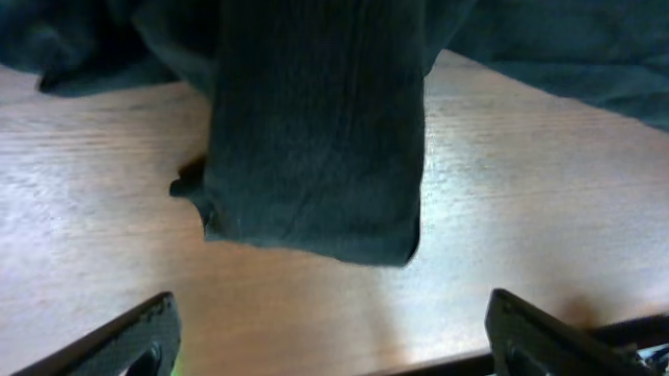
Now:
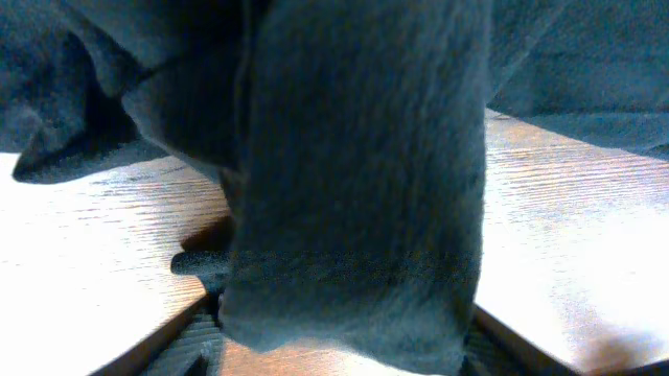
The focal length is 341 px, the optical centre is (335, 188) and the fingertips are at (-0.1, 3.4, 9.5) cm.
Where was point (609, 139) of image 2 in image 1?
[565, 89]
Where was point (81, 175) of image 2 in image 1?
[96, 91]
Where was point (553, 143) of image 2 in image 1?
[515, 93]
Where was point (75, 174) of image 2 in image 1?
[91, 89]
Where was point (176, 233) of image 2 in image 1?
[173, 163]
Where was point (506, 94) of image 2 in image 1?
[469, 38]
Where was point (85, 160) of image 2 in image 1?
[99, 76]
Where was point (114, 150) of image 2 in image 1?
[123, 70]
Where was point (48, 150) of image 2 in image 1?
[67, 66]
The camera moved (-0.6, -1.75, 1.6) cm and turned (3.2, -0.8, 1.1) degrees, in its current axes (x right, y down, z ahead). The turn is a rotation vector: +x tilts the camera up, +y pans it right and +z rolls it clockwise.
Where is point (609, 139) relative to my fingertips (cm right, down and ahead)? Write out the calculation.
Match in image 1: (565, 89)
Lens distortion: small
With the camera's turn undone = (565, 89) rotated by (-3.2, 0.8, -1.1) degrees = (567, 104)
Disparity in x = 567 − 609 = -42 px
Pixels from centre = 567 − 335 = 232 px
Depth = (focal length × move right − pixels from centre × move ahead) / disparity = (341 × (-0.6) − 232 × 1.6) / (-42) = (-204.6 − 371.2) / (-42) = -575.8 / (-42) = 13.7 cm
Right of the camera ≈ 11.2 cm
Down from the camera ≈ -2.0 cm
Offset = (right, down, depth) − fingertips = (11.2, -2.0, 13.7) − (-0.1, 3.4, 9.5) = (11.3, -5.4, 4.2) cm
Between the fingers? no
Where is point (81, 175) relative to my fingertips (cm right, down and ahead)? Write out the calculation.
Match in image 1: (96, 91)
Lens distortion: small
With the camera's turn undone = (96, 91) rotated by (-3.2, 0.8, -1.1) degrees = (105, 117)
Disparity in y = 117 − 175 = -58 px
Pixels from centre = 117 − 188 = -71 px
Depth = (focal length × move down − pixels from centre × move ahead) / disparity = (341 × (-1.75) − (-71) × 1.6) / (-58) = (-596.75 − (-113.6)) / (-58) = -483.15 / (-58) = 8.3 cm
Right of the camera = (x − centre x) × depth / focal length = (81 − 335) × 8.3 / 341 = -6.2 cm
Down from the camera = (y − centre y) × depth / focal length = (175 − 188) × 8.3 / 341 = -0.3 cm
Offset = (right, down, depth) − fingertips = (-6.2, -0.3, 8.3) − (-0.1, 3.4, 9.5) = (-6.1, -3.7, -1.2) cm
Between the fingers? no
